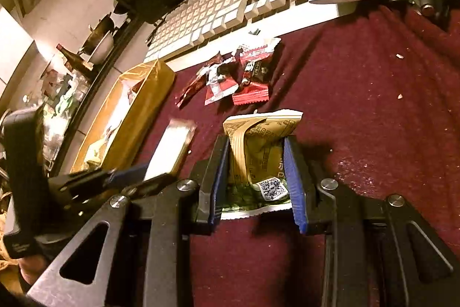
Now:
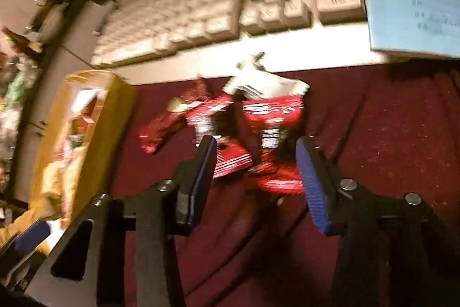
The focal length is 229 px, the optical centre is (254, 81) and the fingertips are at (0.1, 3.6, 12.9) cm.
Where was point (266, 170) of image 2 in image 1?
[244, 84]
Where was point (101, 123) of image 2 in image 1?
[145, 92]
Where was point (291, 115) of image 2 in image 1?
[267, 55]
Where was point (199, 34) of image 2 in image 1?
[219, 25]
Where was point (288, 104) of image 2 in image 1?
[266, 50]
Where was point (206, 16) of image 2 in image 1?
[224, 13]
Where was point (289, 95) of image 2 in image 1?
[267, 45]
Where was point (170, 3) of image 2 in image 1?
[202, 11]
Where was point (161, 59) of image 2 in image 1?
[195, 49]
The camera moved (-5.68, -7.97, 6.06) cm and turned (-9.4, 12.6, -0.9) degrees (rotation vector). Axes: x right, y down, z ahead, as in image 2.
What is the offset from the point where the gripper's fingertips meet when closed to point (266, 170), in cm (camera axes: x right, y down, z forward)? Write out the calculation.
In image 1: (244, 84)
Lens distortion: small
Without the rotation = (244, 84) rotated by (9.4, -12.6, 0.9) degrees = (192, 45)
Disparity in y = 45 - 170 = -125 px
Pixels from centre = 45 - 81 = -36 px
Depth = (focal length * move down - pixels from centre * move ahead) / disparity = (229 * (-7.97) - (-36) * 6.06) / (-125) = (-1825.13 - (-218.16)) / (-125) = -1606.97 / (-125) = 12.9 cm
Right of the camera ≈ 0.7 cm
Down from the camera ≈ 5.2 cm
Offset = (right, down, depth) - fingertips = (0.7, 5.2, 12.9) - (0.1, 3.6, 12.9) = (0.6, 1.6, 0.0) cm
Between the fingers? maybe
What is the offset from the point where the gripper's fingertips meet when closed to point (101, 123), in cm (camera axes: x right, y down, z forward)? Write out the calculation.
In image 1: (145, 92)
Lens distortion: too large to triangulate
Depth ≈ 20.1 cm
Right of the camera ≈ -16.3 cm
Down from the camera ≈ 4.4 cm
Offset = (right, down, depth) - fingertips = (-16.3, 4.4, 20.1) - (0.1, 3.6, 12.9) = (-16.4, 0.8, 7.2) cm
Between the fingers? no
